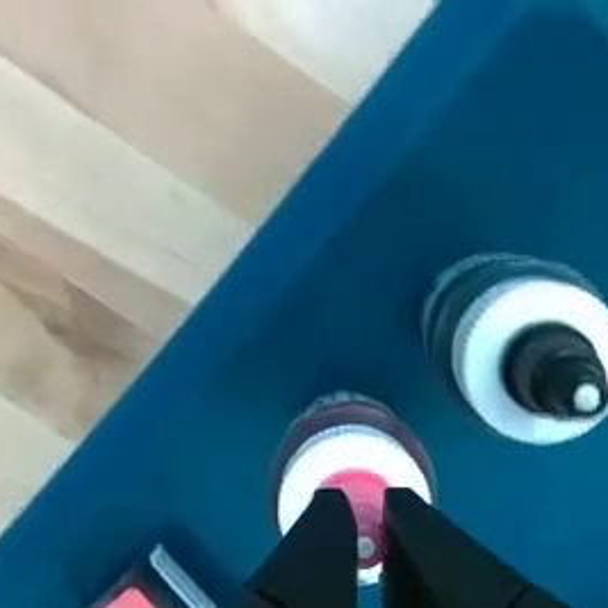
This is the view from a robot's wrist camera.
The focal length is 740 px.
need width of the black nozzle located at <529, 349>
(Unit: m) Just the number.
0.015

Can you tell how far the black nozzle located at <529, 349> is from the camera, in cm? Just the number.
11.6

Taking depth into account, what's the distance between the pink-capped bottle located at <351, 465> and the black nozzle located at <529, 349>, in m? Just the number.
0.033

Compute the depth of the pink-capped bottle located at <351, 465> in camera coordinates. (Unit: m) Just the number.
0.119

